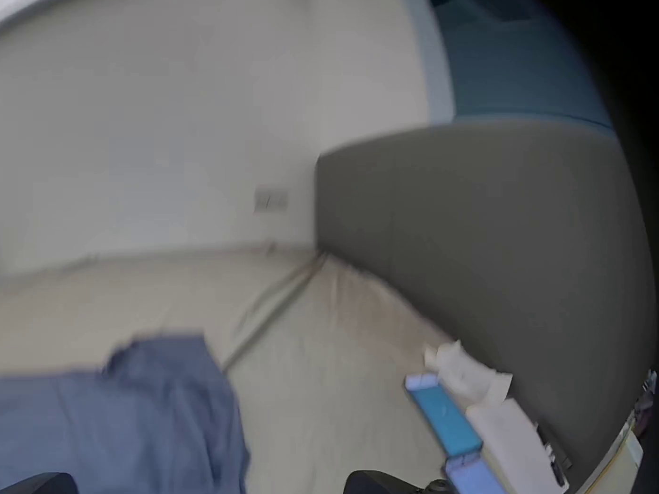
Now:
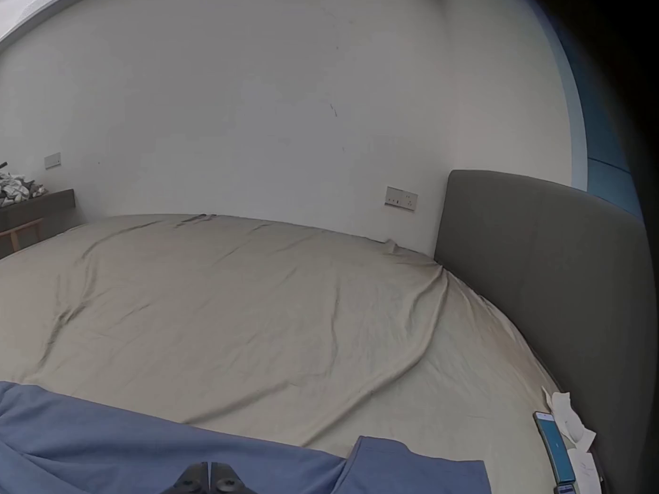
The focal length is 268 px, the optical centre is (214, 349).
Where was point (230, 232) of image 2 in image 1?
[104, 272]
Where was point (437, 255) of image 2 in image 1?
[319, 243]
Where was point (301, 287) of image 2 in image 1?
[140, 315]
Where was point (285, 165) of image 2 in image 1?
[153, 194]
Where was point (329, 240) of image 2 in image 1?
[198, 257]
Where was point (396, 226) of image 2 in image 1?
[271, 226]
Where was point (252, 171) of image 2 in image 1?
[124, 208]
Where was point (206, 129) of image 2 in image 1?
[78, 176]
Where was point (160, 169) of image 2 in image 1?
[45, 221]
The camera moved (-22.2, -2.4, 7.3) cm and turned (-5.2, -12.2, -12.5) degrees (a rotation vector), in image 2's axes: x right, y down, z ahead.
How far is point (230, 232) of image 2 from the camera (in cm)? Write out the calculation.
Same point in image 1: (104, 272)
Lens distortion: too large to triangulate
Estimated depth ≈ 103.9 cm
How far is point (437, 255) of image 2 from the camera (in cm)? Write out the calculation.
Same point in image 1: (319, 243)
Lens distortion: too large to triangulate
Estimated depth ≈ 102.3 cm
